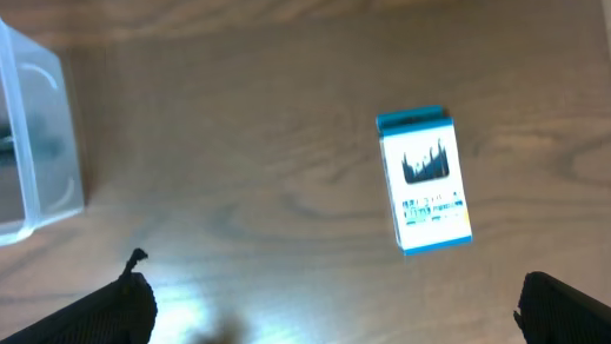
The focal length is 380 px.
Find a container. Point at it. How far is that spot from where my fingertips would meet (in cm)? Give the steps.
Where the fingertips would meet: at (332, 304), depth: about 9.5 cm
Container: at (19, 65), depth: about 30.0 cm
Ahead = object depth - fingertip depth = 30.0 - 9.5 = 20.5 cm
Right of the fingertips: about -24.9 cm
Down from the fingertips: about -11.4 cm
Total distance = sqrt(ahead^2 + right^2 + down^2) = sqrt(20.5^2 + (-24.9)^2 + (-11.4)^2) = 34.2 cm
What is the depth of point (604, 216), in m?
0.442
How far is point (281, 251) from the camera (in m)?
0.402
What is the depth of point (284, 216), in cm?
40.3
